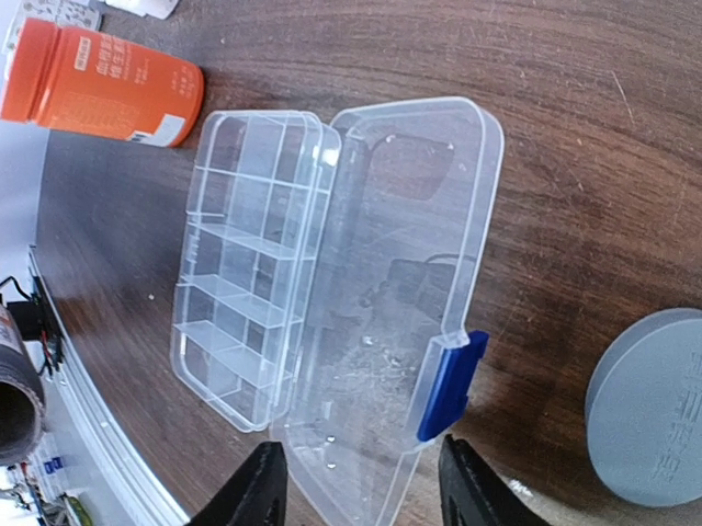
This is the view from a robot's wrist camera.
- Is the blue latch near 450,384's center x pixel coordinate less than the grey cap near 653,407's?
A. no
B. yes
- B
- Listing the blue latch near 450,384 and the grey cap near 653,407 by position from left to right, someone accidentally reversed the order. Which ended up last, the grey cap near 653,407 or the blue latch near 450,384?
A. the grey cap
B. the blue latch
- B
